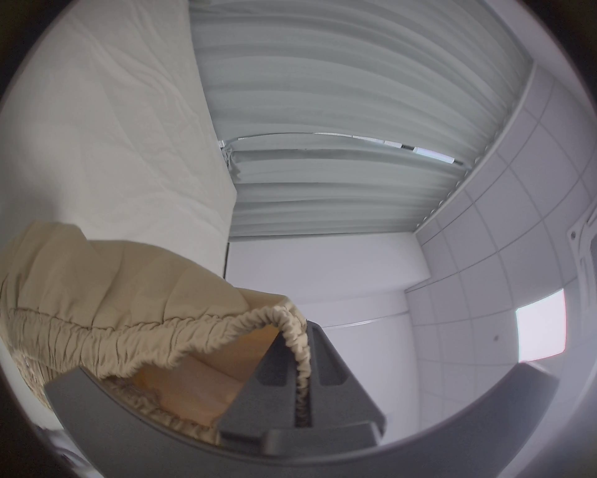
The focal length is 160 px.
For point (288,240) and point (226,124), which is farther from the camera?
point (288,240)
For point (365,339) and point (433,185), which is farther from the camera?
point (365,339)
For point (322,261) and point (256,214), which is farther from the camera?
point (322,261)
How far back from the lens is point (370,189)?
150 centimetres
